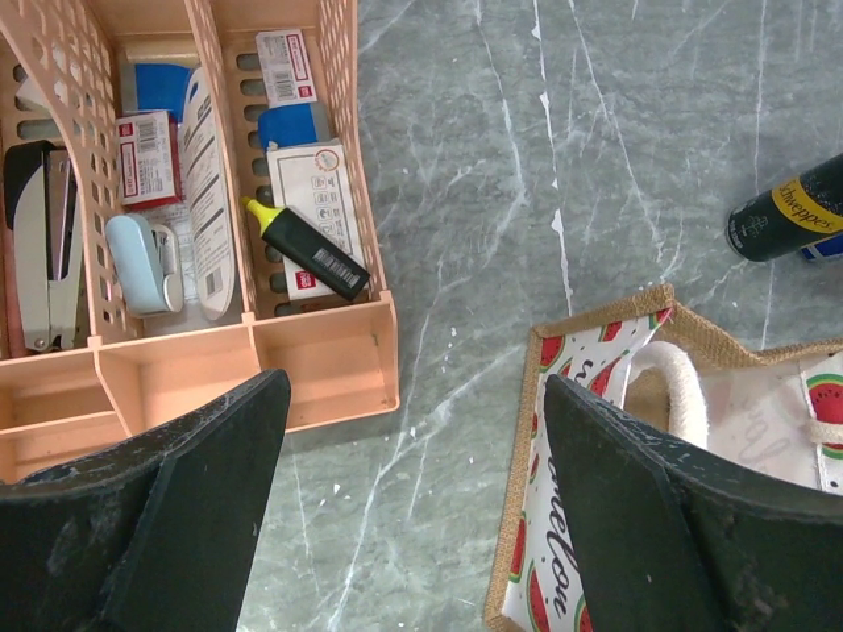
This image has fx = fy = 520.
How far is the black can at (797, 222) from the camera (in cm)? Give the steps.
True span ≈ 5.2 cm
Opposite edges: (779, 186), (808, 244)
Span in the image = √((808 - 779)² + (244 - 186)²) = 65 px
Distance = focal length × true span / span in the image = 520 × 5.2 / 65 = 41.6 cm
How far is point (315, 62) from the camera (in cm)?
41.4
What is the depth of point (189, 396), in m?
0.335
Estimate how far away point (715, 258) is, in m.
0.466
